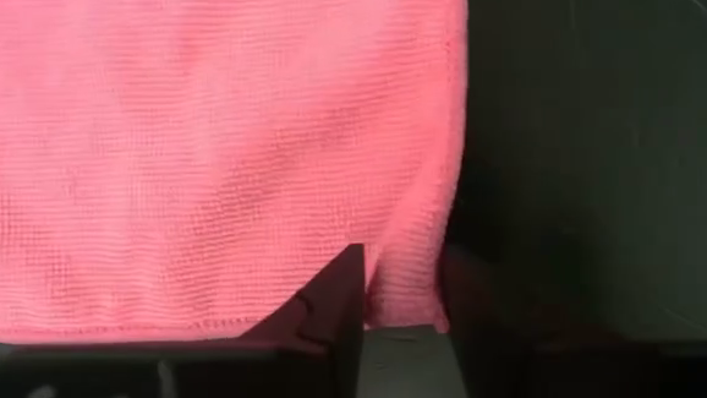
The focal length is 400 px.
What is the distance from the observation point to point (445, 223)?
0.109 metres

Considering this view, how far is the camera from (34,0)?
12.1cm

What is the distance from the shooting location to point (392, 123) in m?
0.112

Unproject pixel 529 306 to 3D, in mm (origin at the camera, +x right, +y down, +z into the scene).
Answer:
(31, 19, 68)

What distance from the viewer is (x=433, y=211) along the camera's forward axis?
0.107 meters

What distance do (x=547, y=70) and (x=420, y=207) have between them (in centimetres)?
5.2

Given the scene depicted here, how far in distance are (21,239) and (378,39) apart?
0.126m

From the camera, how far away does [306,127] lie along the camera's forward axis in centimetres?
11.3

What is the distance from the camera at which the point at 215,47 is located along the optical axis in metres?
0.117

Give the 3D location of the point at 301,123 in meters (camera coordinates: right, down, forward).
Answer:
(-0.015, -0.022, 0.113)

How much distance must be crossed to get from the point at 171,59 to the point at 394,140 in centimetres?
7.1

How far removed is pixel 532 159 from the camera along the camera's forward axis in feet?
0.358

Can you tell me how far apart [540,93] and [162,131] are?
110 millimetres

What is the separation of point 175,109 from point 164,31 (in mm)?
23

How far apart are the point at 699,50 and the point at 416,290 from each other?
0.329ft

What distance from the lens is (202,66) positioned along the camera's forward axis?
118 millimetres

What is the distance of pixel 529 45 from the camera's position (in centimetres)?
10.7

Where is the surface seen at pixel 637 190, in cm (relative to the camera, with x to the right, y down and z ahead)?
(7.9, -0.2, 10.6)
